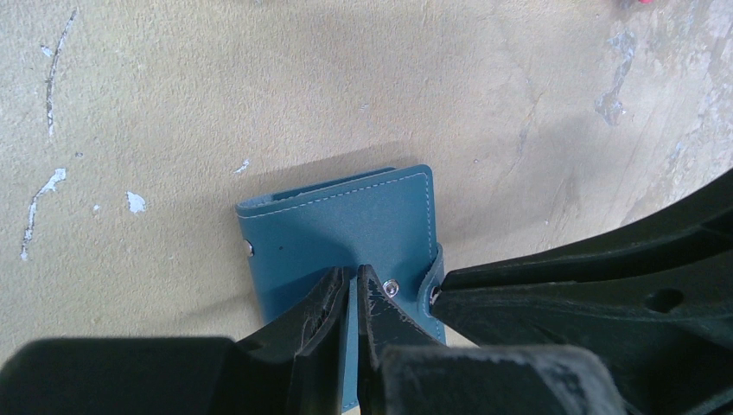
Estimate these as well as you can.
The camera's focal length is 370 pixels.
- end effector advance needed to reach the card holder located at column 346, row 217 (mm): 15
